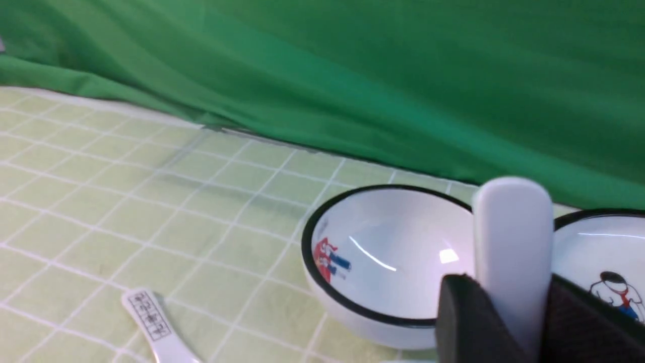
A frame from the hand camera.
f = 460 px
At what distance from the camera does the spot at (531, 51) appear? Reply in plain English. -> The distance between the lens and the spot at (531, 51) is 33.6 cm.
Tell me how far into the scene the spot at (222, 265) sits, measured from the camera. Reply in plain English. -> From where the picture was taken, the spot at (222, 265) is about 31.2 cm away.
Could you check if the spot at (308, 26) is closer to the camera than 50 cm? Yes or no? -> Yes
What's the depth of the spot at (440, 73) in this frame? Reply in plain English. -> The distance between the camera and the spot at (440, 73) comes out to 37.1 cm.
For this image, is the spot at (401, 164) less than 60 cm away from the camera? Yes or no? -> Yes
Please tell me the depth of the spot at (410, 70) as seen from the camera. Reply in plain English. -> The distance between the camera and the spot at (410, 70) comes out to 38.0 cm.
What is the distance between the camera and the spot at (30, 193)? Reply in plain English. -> Seen from the camera, the spot at (30, 193) lies at a depth of 37.7 cm.
